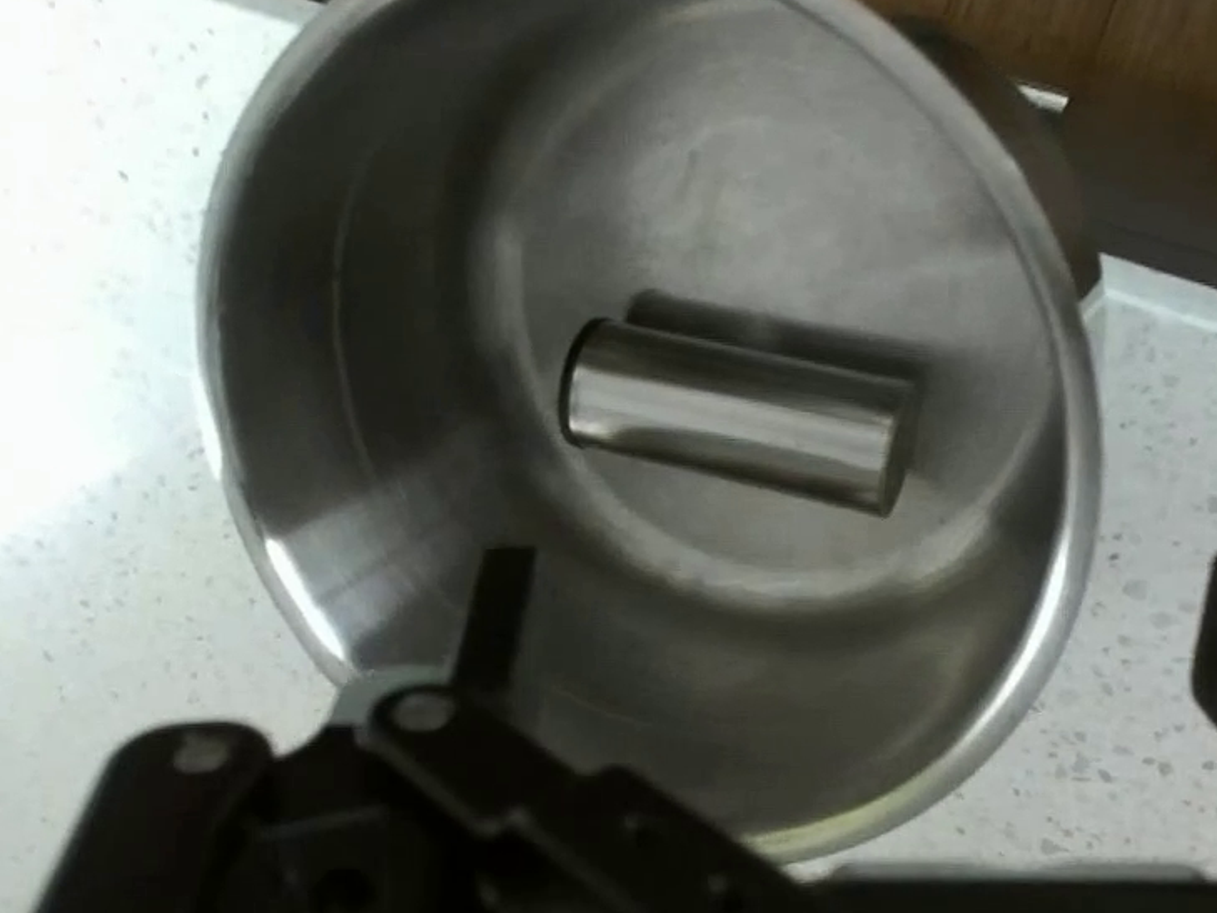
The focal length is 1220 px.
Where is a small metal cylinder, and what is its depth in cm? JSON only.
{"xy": [787, 424], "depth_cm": 27.3}
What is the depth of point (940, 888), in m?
0.096
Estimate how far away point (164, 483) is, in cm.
40.6
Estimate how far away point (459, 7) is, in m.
0.227
